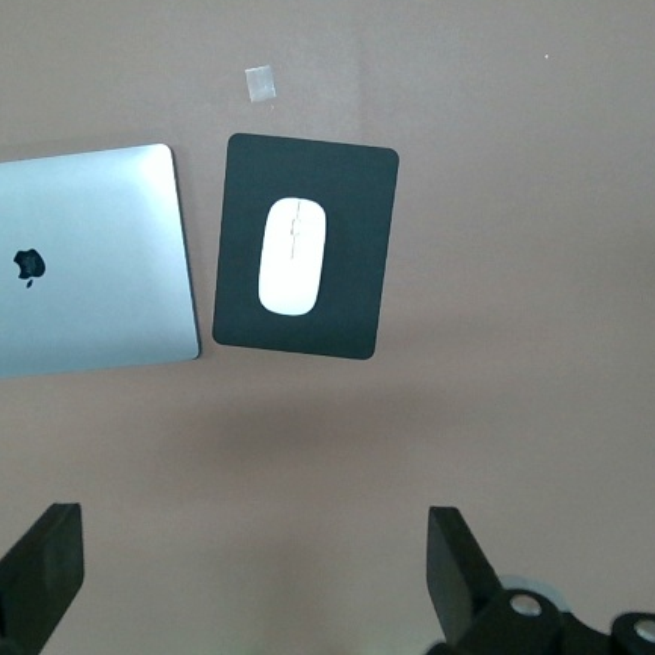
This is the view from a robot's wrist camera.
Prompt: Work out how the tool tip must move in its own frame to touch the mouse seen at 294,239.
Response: Right by 0.4 in, up by 3.3 in, forward by 15.8 in

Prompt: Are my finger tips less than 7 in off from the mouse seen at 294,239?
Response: Nope

